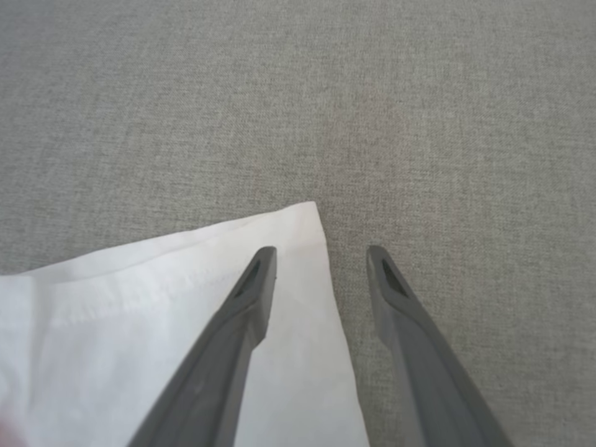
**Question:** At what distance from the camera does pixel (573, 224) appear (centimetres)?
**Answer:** 10 centimetres.

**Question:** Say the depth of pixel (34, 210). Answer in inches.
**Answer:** 6 inches.

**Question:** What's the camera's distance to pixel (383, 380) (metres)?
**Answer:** 0.10 metres.

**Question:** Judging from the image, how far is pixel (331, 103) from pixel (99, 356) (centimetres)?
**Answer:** 13 centimetres.

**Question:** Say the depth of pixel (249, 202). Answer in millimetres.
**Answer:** 126 millimetres.

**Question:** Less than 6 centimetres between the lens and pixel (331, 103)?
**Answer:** No.

